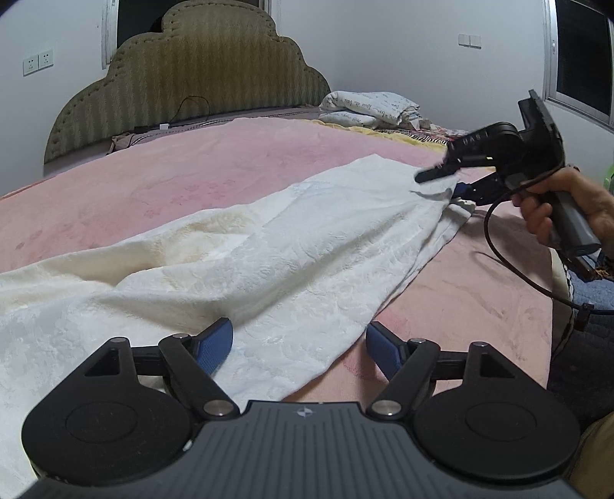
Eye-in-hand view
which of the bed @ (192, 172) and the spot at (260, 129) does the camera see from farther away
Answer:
spot at (260, 129)
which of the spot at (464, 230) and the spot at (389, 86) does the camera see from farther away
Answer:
spot at (389, 86)
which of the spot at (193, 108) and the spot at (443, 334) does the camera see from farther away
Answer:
spot at (193, 108)
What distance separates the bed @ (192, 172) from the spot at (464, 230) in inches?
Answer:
15.1
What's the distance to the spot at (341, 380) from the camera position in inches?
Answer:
5.4
